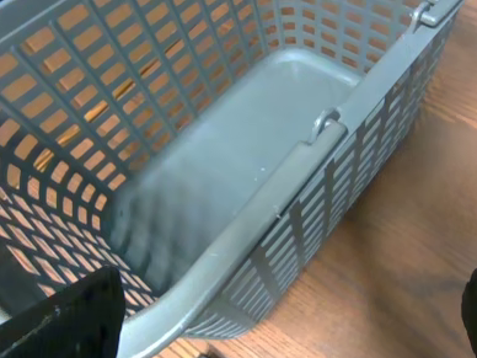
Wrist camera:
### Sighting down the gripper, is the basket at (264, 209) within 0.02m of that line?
No

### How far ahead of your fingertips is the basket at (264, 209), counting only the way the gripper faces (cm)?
8.0

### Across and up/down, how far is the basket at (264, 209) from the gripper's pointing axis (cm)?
1.1 left / 3.3 down

